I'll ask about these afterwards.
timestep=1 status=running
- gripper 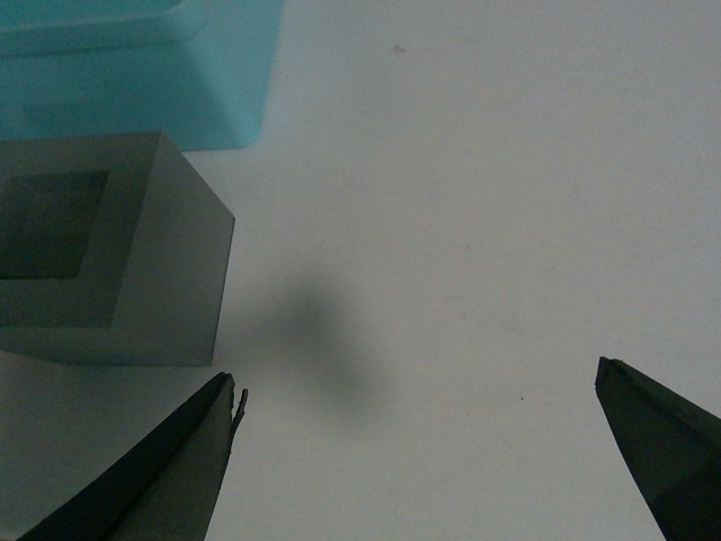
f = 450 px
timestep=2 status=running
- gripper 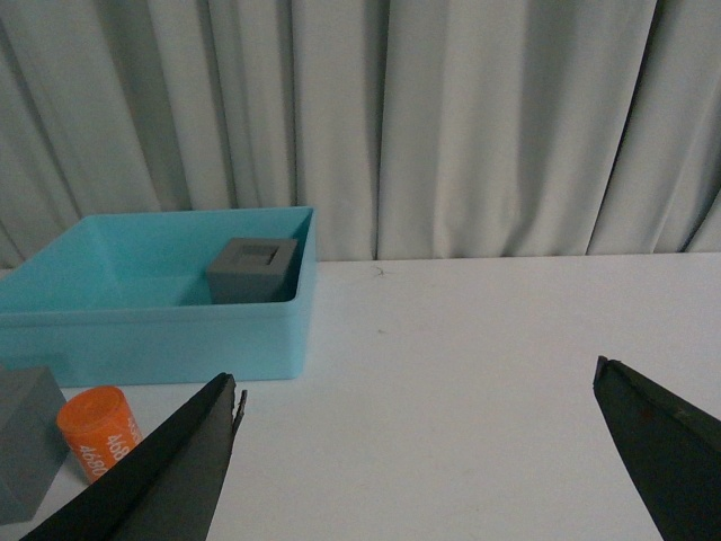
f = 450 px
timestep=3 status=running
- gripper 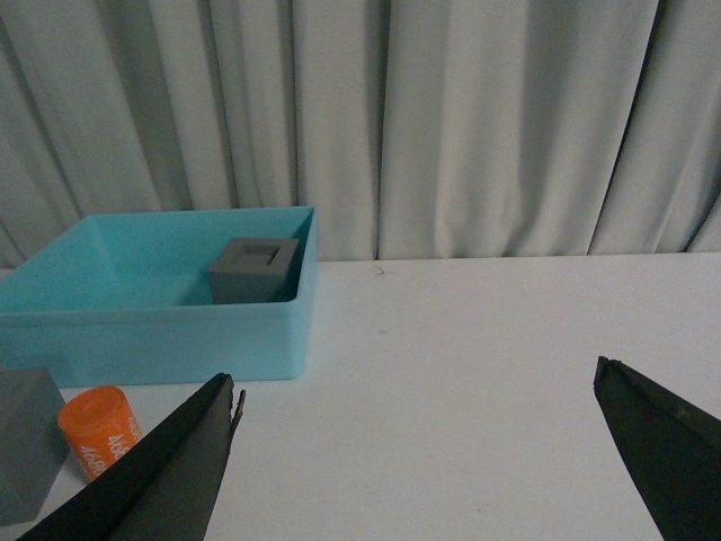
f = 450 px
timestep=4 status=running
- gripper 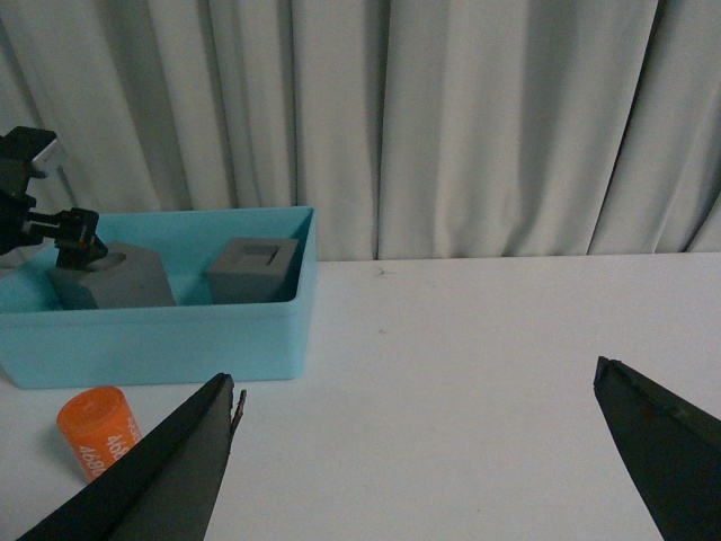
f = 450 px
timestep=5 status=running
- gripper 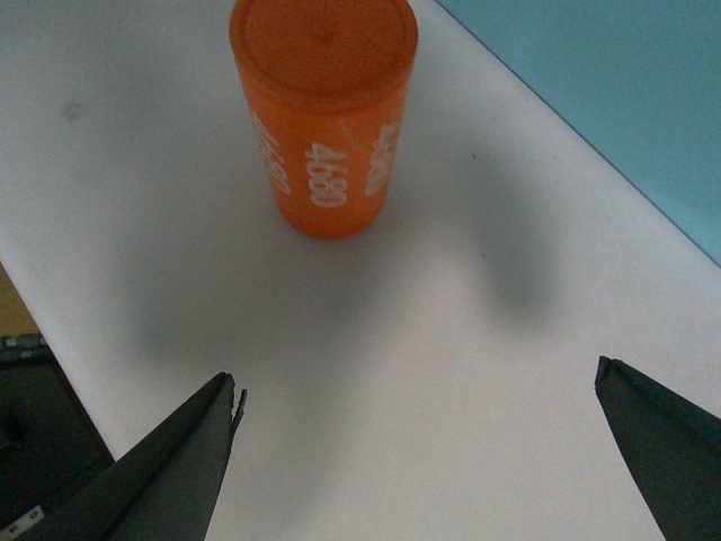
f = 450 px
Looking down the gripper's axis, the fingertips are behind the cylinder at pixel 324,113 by 4 centimeters.
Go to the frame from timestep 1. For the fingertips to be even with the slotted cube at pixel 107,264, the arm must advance 8 centimeters.
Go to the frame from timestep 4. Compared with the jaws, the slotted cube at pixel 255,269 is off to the left.
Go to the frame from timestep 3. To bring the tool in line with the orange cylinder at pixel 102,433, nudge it left.
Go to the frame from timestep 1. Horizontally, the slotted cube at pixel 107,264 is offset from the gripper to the left.
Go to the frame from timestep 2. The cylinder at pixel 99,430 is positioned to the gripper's left.
